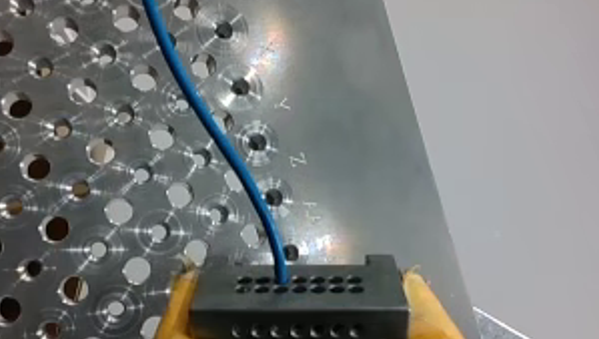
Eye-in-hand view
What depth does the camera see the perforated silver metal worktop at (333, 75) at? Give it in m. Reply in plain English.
Seen from the camera, the perforated silver metal worktop at (333, 75) lies at a depth of 0.219 m.
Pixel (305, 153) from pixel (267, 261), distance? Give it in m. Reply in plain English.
Straight-line distance, pixel (305, 153) to pixel (267, 261): 0.040 m.
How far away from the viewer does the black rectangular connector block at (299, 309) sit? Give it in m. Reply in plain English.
The image puts the black rectangular connector block at (299, 309) at a depth of 0.104 m.
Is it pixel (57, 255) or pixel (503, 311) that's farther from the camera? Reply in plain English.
Comparing how far pixel (57, 255) and pixel (503, 311) are from the camera, the farther is pixel (503, 311).
